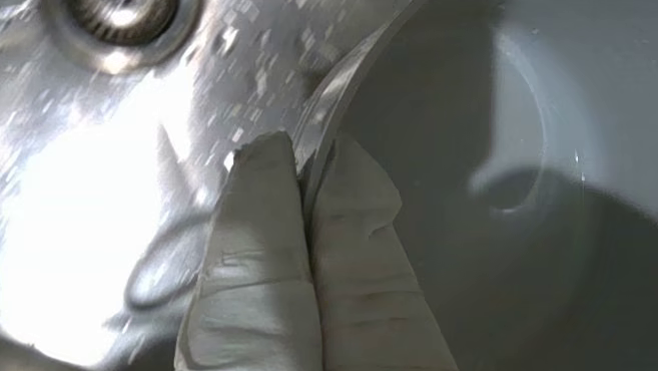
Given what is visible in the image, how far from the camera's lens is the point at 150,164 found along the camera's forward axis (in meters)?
0.463

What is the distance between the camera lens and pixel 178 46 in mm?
468

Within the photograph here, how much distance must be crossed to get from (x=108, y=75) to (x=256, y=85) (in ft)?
0.360

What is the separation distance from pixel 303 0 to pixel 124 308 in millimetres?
265

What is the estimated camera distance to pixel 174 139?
0.467 meters

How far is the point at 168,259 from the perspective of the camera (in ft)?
1.531

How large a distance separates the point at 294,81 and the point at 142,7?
4.93 inches

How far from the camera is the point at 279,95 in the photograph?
1.588 feet

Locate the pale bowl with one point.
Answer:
[602, 175]

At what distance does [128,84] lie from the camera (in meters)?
0.460

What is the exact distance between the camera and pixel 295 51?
48.6 cm

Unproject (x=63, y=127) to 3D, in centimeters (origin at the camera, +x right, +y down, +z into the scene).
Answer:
(-19.5, -4.2, 45.0)

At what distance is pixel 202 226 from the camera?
0.473 metres

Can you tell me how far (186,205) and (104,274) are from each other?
79 millimetres

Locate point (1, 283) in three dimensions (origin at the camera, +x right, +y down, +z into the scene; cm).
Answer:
(-23.8, 7.1, 43.7)
